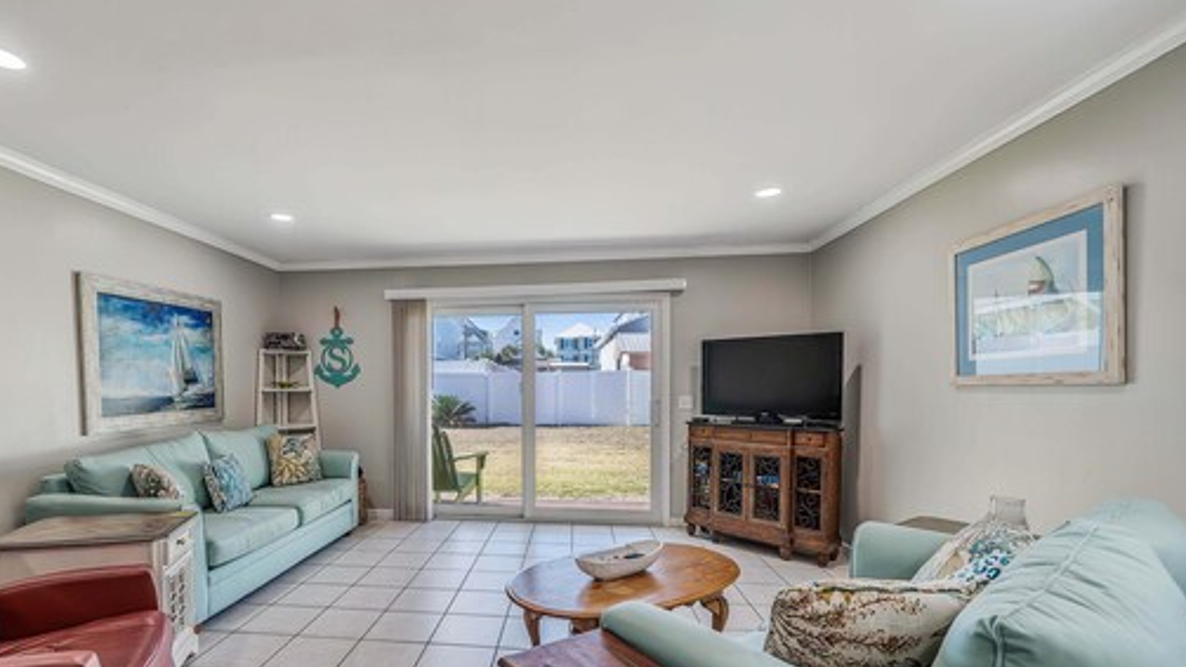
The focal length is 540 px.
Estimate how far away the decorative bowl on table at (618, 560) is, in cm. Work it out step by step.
Opposite edges: (577, 567), (663, 547)
Real span ≈ 37.7 cm
Span in the image = sqrt((663 - 577)^2 + (567 - 547)^2) = 88 px
Distance from the camera = focal length * real span / span in the image = 540 * 37.7 / 88 = 231.3 cm
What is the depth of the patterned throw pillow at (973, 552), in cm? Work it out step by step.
Opposite edges: (912, 580), (1034, 535)
Real span ≈ 37.7 cm
Span in the image = sqrt((1034 - 912)^2 + (580 - 535)^2) = 130 px
Distance from the camera = focal length * real span / span in the image = 540 * 37.7 / 130 = 156.6 cm
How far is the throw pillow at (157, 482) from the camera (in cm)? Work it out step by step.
Opposite edges: (130, 479), (178, 483)
Real span ≈ 25.9 cm
Span in the image = sqrt((178 - 130)^2 + (483 - 479)^2) = 48 px
Distance from the camera = focal length * real span / span in the image = 540 * 25.9 / 48 = 291.4 cm
